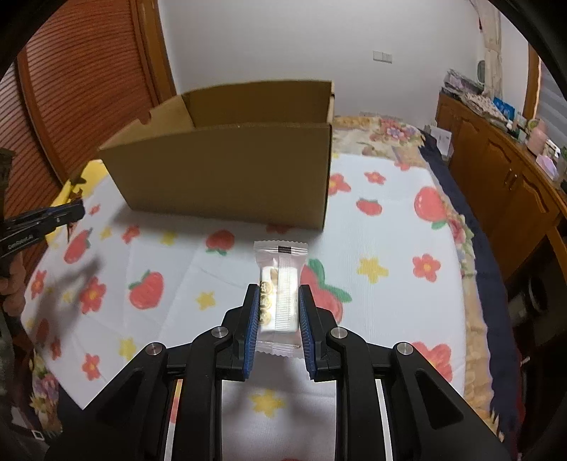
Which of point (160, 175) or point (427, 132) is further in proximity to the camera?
point (427, 132)

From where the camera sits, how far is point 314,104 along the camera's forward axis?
0.33m

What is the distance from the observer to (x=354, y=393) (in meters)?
0.05

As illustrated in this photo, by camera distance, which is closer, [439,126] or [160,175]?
[160,175]

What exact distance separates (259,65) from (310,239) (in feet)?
6.50

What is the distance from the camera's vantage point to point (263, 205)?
0.767 feet

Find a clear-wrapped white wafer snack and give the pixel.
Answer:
[279,294]

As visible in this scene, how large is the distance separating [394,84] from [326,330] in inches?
85.05

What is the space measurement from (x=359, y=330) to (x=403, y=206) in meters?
0.18

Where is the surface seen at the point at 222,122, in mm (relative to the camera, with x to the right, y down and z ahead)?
(-113, -232, 394)

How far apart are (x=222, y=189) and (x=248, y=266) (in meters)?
0.09

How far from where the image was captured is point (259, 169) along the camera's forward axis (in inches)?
7.73

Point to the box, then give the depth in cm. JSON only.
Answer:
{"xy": [226, 184], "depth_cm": 22.1}

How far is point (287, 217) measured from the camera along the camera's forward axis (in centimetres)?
24.1

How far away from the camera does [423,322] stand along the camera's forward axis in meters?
0.16

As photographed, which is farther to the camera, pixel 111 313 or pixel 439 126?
pixel 439 126

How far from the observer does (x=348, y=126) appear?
103.6cm

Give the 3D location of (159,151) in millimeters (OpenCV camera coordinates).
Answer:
(-127, -90, 197)

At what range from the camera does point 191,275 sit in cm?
21.8
